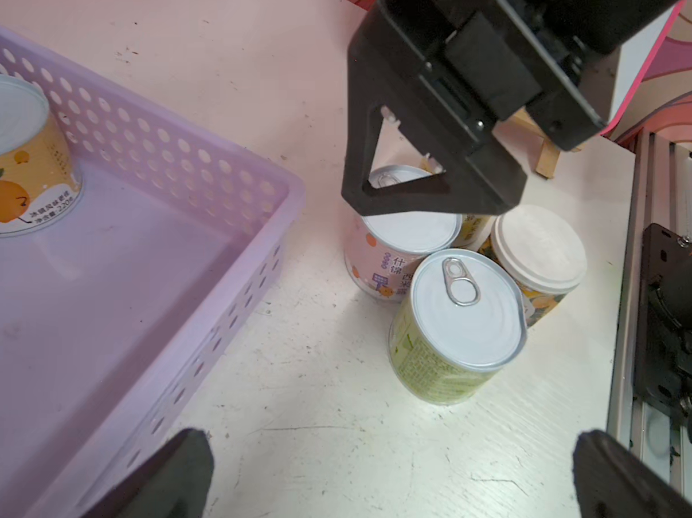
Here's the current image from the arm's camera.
1. Actual length of the yellow can at pixel (x=459, y=324), please.
Taking its longest dimension, the yellow can at pixel (x=459, y=324) measures about 9.2 centimetres.
2. need distance the yellow can at pixel (x=459, y=324) to the pink-labelled can at pixel (x=390, y=241)
The segment joining the yellow can at pixel (x=459, y=324) and the pink-labelled can at pixel (x=390, y=241) has a length of 6.3 centimetres.
3. Work out how far the yellow can at pixel (x=459, y=324) is from the camera's viewpoint.
From where the picture was taken, the yellow can at pixel (x=459, y=324) is about 22.0 centimetres away.
